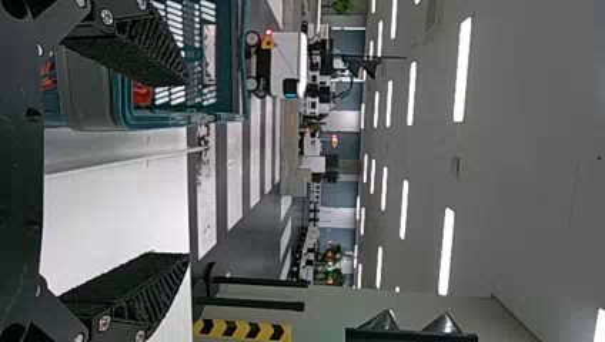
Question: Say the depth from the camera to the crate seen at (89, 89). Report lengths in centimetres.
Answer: 19.8 cm

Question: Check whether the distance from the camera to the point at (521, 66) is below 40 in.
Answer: Nope

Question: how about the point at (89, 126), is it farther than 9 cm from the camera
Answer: Yep

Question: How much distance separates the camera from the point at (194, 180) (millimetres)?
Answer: 2415 mm

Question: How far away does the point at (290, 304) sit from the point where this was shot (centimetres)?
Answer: 237.3 cm

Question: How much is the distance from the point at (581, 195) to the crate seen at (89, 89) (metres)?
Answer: 2.677 m

